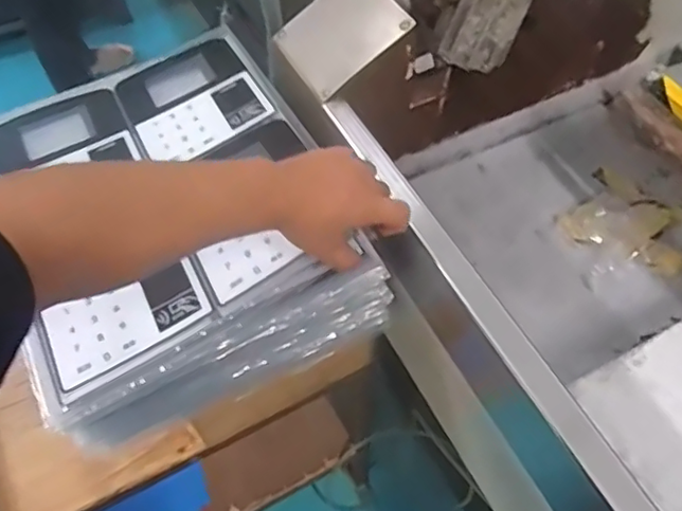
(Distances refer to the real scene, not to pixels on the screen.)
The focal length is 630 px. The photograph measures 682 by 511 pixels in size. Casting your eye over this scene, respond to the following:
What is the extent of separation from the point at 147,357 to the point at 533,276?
0.57 metres

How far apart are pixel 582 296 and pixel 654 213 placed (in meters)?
0.20

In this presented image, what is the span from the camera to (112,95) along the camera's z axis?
75.6cm

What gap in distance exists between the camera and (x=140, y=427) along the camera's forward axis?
0.63 metres

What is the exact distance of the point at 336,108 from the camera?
2.226 feet

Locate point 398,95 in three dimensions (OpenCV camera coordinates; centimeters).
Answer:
(6.7, -18.6, 72.9)

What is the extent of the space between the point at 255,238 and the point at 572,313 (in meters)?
0.50

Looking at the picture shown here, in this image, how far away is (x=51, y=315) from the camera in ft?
1.96

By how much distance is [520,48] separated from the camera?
0.98m

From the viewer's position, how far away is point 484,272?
899 millimetres

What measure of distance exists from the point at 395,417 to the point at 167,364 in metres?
0.66

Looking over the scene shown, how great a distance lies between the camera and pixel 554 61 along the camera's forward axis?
3.429 ft

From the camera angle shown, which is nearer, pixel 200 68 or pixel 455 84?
pixel 200 68

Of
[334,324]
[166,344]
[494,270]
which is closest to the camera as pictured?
[166,344]

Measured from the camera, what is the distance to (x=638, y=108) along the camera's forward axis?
79.2 cm

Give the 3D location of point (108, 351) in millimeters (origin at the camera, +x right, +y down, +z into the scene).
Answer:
(-211, 87, 576)

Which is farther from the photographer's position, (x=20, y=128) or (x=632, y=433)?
(x=20, y=128)

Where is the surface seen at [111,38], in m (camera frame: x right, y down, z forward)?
(-0.729, -0.692, 1.991)

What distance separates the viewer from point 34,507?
78.1 cm

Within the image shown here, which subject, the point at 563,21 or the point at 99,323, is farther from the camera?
the point at 563,21

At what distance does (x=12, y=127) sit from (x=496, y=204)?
690 mm

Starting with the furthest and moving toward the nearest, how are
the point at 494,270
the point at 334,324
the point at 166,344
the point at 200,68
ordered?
1. the point at 494,270
2. the point at 200,68
3. the point at 334,324
4. the point at 166,344

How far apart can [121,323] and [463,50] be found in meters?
0.50
